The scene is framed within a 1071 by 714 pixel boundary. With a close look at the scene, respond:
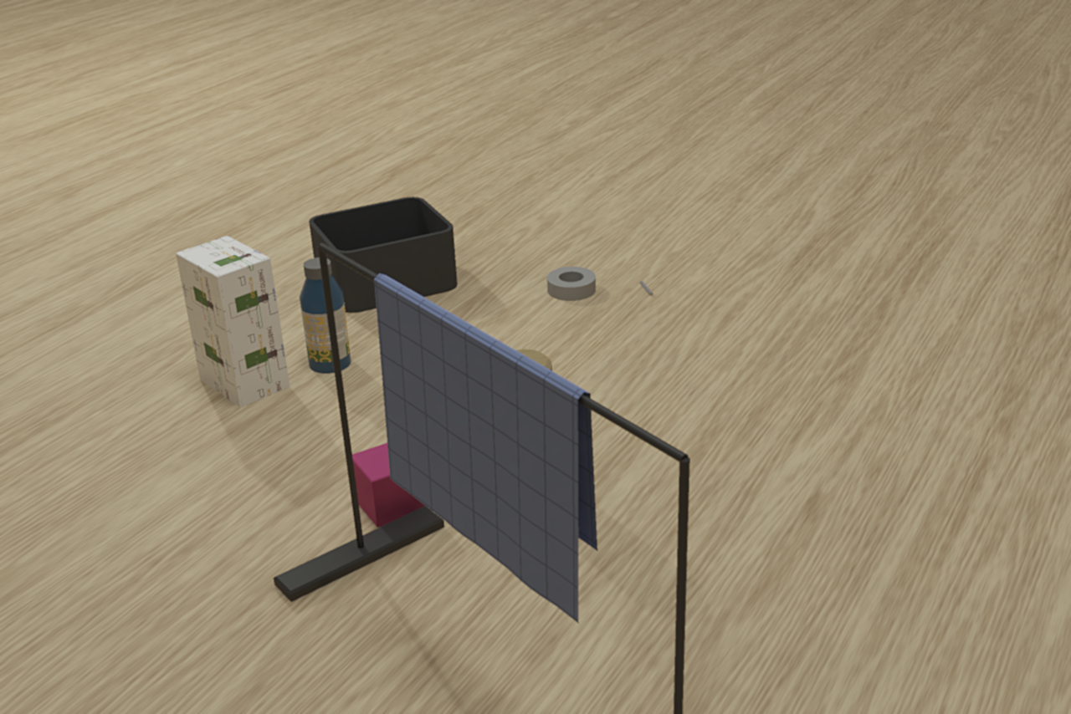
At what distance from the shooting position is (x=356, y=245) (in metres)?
1.65

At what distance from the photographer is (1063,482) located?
1.17 metres

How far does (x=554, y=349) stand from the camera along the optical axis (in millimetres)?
1438

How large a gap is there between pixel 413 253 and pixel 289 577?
0.57 metres

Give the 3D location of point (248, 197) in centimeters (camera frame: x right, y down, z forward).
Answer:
(-44.2, -24.6, 190.3)

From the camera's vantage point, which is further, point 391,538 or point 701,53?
point 701,53

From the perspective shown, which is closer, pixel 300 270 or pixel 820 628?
pixel 820 628

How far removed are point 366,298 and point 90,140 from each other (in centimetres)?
91.7

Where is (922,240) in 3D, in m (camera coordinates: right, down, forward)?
(0.524, -0.158, 1.670)

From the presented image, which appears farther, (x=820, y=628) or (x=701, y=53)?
(x=701, y=53)

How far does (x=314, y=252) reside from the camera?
63.12 inches

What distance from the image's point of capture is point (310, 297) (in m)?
1.36

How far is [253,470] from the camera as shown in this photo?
123.8 cm

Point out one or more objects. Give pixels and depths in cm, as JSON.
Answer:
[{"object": "bin", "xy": [394, 260], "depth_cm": 153.1}, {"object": "box", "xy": [233, 319], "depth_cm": 130.1}]

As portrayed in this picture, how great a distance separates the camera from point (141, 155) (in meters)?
2.09

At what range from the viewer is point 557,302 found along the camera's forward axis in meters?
1.55

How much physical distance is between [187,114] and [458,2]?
0.94 metres

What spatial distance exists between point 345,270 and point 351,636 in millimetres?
605
